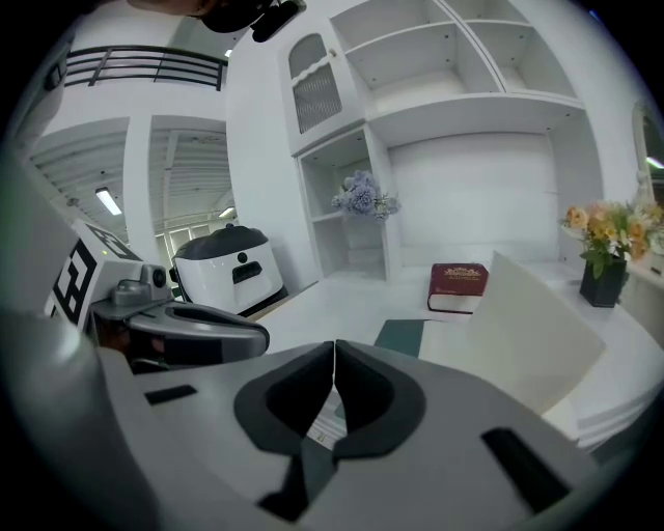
Q: Straight-line distance, the cover at x=400, y=334 to pixel x=220, y=170?
A: That's roughly 386.4 centimetres.
Q: Which one is more in the foreground, the cover at x=400, y=334 or pixel x=196, y=232?
A: The cover at x=400, y=334 is closest.
Q: Tell me how far into the scene pixel x=277, y=255 sits, measured from the camera.
A: 116.0 centimetres from the camera.
Q: Depth estimate for pixel x=470, y=345, please.
A: Around 19.9 centimetres.
